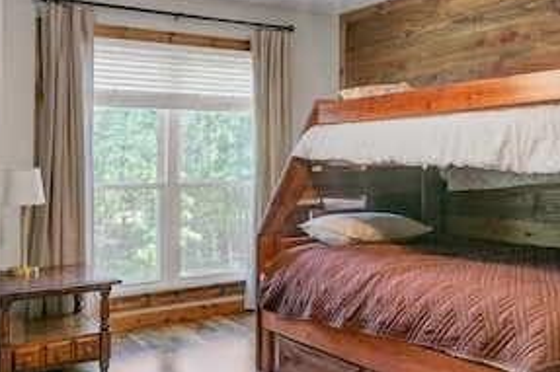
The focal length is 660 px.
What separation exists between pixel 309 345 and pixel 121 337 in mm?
1576

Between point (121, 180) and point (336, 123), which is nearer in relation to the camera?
point (336, 123)

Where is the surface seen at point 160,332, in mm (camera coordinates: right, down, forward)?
(-797, 977, 4475)

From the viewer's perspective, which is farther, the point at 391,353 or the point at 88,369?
the point at 88,369

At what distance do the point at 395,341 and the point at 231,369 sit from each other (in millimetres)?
1257

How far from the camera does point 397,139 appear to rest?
10.00 ft

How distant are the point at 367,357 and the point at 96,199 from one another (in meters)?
2.34

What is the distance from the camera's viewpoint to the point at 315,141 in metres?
3.58

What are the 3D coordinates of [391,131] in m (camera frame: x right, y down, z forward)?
(0.52, -0.26, 3.09)

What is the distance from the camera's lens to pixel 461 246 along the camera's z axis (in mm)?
3673

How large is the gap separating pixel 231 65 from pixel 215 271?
5.07 ft

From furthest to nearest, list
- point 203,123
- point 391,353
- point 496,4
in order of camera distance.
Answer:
1. point 203,123
2. point 496,4
3. point 391,353

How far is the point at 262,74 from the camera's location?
4922mm

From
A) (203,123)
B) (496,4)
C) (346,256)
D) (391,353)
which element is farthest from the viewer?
(203,123)

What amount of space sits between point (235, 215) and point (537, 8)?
2543 millimetres

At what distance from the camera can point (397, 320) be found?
8.83 feet

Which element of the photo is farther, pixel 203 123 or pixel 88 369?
pixel 203 123

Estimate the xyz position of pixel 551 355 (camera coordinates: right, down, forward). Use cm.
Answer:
(86, 54, 212)

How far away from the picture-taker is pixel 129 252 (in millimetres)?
4619

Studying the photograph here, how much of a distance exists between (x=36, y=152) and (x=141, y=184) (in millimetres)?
758

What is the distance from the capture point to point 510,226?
13.1ft

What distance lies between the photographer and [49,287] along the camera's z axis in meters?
3.46

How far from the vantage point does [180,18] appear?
15.3ft
